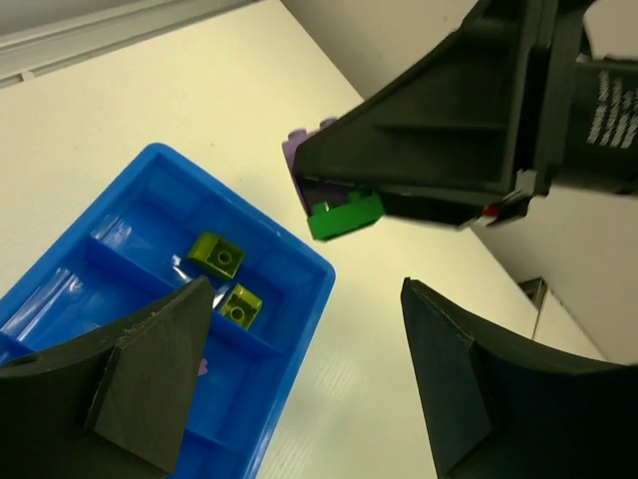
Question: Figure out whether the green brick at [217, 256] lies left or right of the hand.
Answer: left

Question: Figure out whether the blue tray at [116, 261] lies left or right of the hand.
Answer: left

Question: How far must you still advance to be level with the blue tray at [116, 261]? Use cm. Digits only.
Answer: 10.4

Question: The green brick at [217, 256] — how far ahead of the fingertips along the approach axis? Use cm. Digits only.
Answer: 14.8

